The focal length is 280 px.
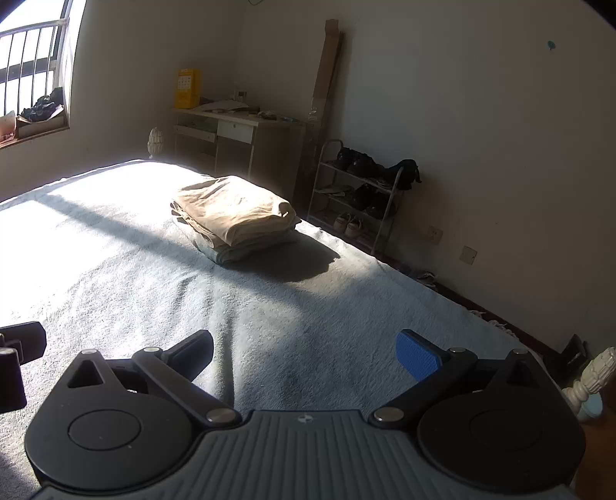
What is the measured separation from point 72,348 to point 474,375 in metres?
0.466

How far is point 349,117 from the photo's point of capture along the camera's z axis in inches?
55.03

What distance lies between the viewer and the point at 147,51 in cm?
118.9

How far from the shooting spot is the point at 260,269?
56.9 centimetres

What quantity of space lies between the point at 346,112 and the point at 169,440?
1622 mm

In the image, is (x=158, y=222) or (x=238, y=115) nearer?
(x=158, y=222)

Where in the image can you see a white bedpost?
(593, 373)

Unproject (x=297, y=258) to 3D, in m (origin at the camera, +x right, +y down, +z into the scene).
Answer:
(-0.019, -0.014, 0.632)

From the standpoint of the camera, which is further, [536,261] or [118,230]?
[536,261]

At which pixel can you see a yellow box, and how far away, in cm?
(188, 87), 141.3 cm

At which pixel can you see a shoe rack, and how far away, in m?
(358, 192), 1.414 m

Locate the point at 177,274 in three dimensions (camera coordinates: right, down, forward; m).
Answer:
(-0.239, 0.018, 0.499)

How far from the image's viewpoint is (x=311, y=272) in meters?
0.600

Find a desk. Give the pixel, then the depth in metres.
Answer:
(239,135), 1.348 metres

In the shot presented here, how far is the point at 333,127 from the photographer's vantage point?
1467 mm

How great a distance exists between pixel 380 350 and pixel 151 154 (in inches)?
47.97

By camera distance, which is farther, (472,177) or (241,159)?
(241,159)

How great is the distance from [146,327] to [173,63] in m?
1.802

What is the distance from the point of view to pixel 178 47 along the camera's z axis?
4.329 ft

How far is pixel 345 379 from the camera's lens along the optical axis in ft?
1.272

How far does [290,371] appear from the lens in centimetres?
38.3
